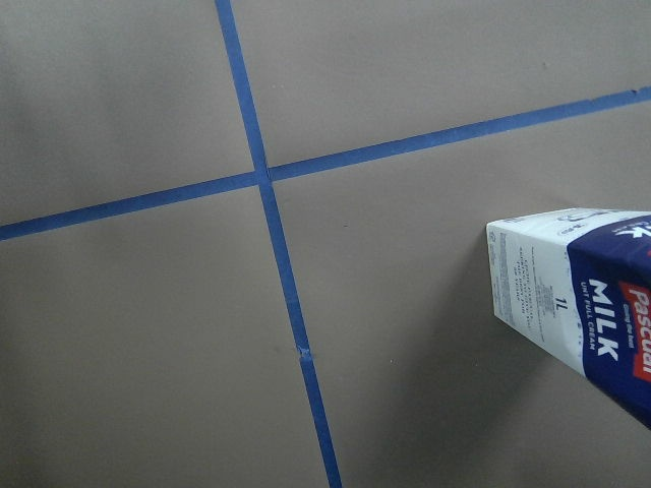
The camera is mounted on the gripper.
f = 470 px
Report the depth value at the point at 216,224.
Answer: 338 mm
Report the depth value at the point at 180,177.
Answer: 332 mm
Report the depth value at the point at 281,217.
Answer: 339 mm
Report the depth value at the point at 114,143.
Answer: 328 mm
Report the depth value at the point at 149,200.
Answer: 334 mm
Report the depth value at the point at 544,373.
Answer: 362 mm
